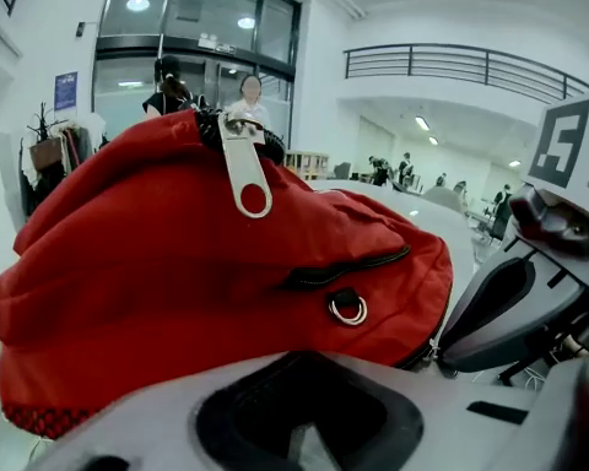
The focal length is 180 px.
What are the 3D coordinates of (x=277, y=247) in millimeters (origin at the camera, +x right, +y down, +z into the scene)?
(-8, 5, 84)

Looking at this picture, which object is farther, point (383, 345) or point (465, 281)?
point (465, 281)

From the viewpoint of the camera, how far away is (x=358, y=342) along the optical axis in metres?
0.106

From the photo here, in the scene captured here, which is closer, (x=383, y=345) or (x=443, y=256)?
(x=383, y=345)

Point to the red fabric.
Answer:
(192, 279)

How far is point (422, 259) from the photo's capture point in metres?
0.190

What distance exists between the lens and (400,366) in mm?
97

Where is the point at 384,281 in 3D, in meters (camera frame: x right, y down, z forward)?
(0.086, 0.042, 0.161)

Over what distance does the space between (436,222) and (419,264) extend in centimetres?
38.9

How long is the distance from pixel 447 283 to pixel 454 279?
0.087 meters

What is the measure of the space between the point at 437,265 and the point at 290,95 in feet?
14.970

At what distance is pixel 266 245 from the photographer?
8.1 cm

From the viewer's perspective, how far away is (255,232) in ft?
0.262

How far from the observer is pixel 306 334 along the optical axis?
0.101 metres

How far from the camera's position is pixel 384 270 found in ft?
0.560

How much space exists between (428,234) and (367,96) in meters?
4.710

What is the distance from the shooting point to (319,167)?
2790 mm

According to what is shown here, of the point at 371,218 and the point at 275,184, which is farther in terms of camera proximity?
the point at 371,218
